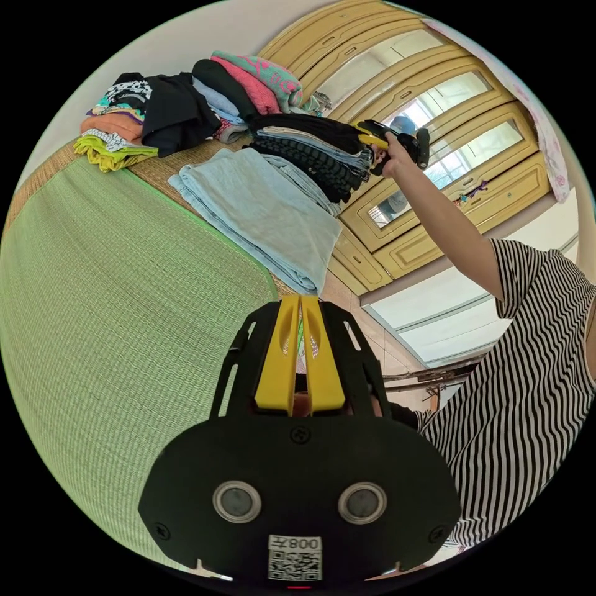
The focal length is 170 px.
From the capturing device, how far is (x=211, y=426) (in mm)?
48

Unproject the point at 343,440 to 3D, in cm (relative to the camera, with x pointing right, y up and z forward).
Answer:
(1.4, -4.4, 4.6)

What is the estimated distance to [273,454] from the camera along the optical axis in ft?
0.139

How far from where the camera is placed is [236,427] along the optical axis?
0.049 metres

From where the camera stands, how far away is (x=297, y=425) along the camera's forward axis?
5.1cm

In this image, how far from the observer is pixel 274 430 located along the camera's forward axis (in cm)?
4.9

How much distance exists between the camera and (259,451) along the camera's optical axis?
0.043 meters

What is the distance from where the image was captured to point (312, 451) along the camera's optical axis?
43 millimetres

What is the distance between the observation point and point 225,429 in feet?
0.157

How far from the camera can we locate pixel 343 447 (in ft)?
0.143
